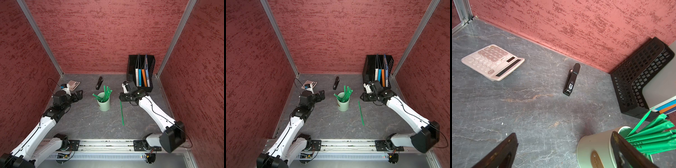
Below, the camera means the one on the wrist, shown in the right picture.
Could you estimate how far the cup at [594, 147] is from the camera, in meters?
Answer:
0.232
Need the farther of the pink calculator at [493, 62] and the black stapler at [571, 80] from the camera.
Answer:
black stapler
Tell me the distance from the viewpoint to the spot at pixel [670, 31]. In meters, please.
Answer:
0.446
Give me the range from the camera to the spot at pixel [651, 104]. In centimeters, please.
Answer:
45.2
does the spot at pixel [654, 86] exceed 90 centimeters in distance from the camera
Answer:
no
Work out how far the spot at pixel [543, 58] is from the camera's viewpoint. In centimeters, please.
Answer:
44.9
